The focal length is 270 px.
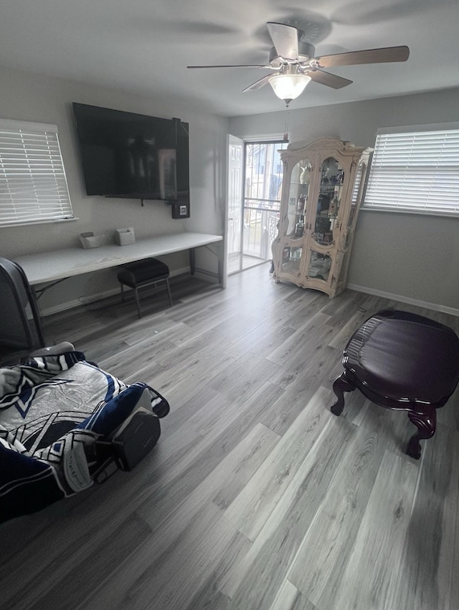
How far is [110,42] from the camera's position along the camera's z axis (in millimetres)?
1673

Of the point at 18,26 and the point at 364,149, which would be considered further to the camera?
the point at 364,149

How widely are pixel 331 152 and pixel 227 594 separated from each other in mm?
3677

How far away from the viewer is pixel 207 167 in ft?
13.0

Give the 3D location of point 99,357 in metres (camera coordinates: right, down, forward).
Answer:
(-1.15, 0.46, 2.40)

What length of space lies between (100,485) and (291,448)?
1.08m

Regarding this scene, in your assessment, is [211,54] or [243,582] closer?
[243,582]

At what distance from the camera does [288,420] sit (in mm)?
1852

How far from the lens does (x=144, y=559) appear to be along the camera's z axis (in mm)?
1205

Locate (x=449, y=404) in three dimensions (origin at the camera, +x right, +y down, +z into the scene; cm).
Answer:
(157, 71, 202)

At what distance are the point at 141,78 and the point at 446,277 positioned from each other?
12.4ft

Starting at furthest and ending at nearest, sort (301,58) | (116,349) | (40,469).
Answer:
(116,349) > (301,58) > (40,469)

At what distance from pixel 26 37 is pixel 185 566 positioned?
119 inches

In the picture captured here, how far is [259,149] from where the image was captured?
4.37m

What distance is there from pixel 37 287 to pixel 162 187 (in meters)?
1.83

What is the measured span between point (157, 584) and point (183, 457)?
52 cm

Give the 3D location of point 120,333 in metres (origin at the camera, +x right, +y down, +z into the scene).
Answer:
(-1.11, 0.28, 2.75)

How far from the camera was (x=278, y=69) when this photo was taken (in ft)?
6.13

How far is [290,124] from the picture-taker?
3703 millimetres

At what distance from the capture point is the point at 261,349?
2.55m

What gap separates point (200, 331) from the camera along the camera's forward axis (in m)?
2.80

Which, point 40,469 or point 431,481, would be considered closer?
point 40,469

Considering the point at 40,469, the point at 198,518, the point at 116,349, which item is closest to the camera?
the point at 40,469
